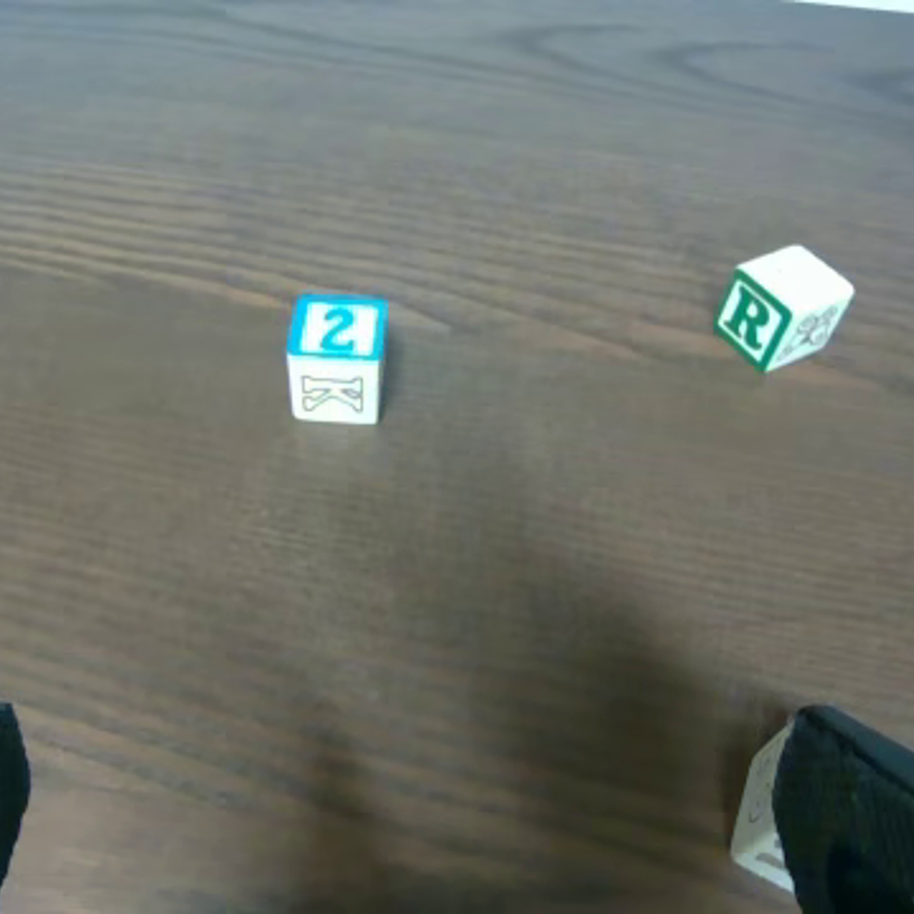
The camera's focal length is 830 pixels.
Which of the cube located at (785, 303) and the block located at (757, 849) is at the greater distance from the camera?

The cube.

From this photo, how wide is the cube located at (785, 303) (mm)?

43 mm.

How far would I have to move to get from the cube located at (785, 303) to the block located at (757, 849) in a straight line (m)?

0.177 m.

